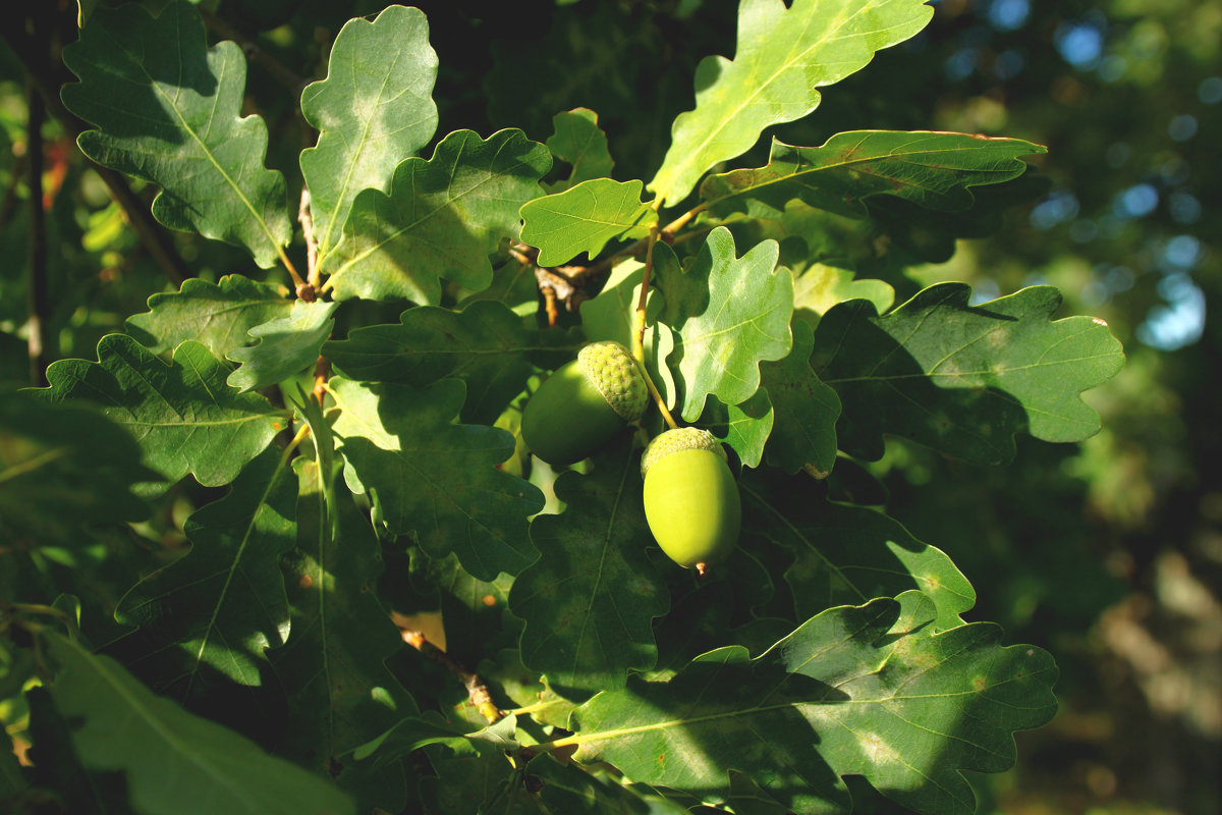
how far apart the acorn at (690, 497) and the shaded oak leaf at (435, 473)
[cm]
=> 5.2 cm
what depth is pixel (444, 449) at
[cm]
=> 20.7 cm
Does the textured acorn cap at (615, 378) fall at a range of less than 11 cm from the camera? Return a boolean.
=> false
